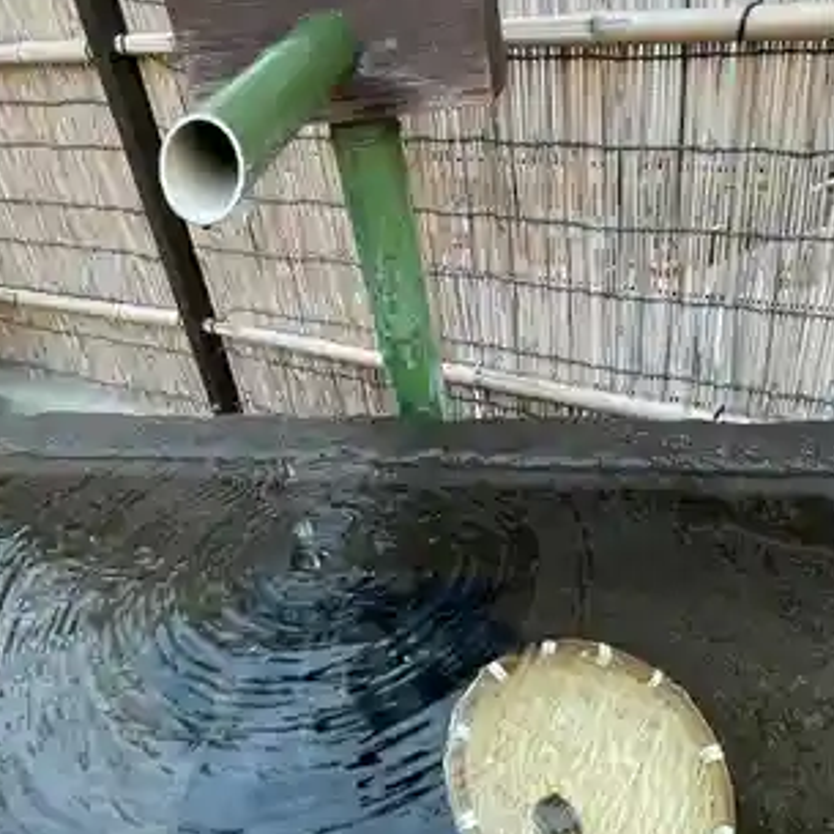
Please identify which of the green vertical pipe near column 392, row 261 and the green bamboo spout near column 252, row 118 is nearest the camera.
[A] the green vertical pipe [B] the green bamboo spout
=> [B]
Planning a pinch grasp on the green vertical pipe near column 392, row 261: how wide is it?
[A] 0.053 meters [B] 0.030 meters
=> [A]
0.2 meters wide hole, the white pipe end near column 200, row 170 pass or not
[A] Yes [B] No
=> [A]
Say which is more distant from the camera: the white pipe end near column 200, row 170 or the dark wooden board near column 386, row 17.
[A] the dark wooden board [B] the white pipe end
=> [A]
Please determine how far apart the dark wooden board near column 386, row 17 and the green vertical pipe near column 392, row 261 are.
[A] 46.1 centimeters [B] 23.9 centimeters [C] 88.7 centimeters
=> [B]
